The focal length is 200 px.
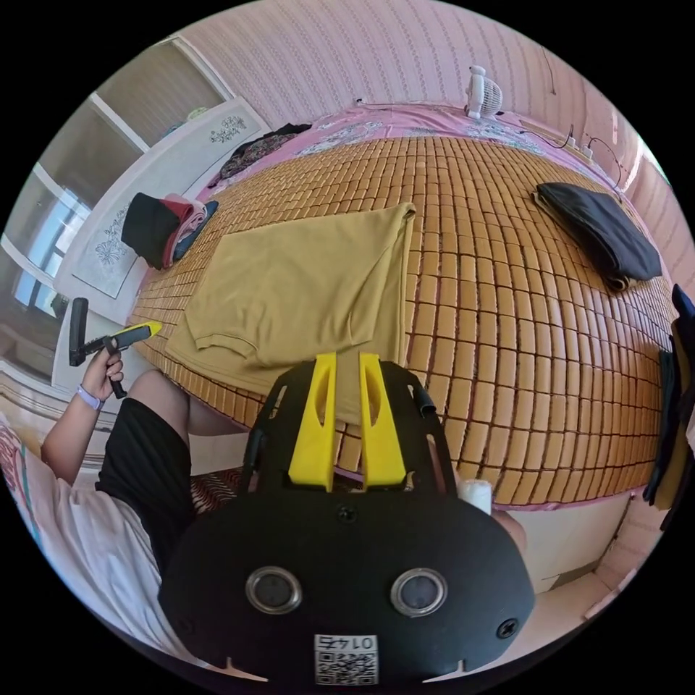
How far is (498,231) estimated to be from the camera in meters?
0.20

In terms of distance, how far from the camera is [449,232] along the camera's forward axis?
0.727 ft

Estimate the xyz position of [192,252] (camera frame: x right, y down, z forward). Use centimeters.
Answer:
(-49.5, -32.4, 47.8)

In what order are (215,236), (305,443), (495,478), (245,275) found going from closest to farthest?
(305,443)
(495,478)
(245,275)
(215,236)

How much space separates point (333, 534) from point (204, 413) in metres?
0.55

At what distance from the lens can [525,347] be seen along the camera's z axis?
16.0cm

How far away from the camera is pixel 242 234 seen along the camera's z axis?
371mm

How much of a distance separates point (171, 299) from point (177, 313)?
0.334 ft

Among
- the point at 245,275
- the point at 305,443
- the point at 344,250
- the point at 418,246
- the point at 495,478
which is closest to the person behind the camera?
the point at 305,443

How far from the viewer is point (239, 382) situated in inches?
9.77

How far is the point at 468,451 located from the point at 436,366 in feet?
0.28

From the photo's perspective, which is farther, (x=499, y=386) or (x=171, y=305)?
(x=171, y=305)

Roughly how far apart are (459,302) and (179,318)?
21.11 inches

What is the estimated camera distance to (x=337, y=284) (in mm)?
247

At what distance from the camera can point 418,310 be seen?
0.21 metres

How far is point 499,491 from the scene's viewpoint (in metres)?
0.13

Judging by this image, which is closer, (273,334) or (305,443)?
(305,443)

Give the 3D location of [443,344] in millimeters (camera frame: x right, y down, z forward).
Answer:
(93, -10, 188)

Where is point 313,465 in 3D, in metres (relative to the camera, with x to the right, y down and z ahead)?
(-0.012, 0.036, 0.061)

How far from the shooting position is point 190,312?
35.0 centimetres

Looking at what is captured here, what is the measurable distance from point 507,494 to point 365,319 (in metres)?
0.24

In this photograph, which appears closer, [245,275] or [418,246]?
[418,246]

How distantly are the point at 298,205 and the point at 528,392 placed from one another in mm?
496
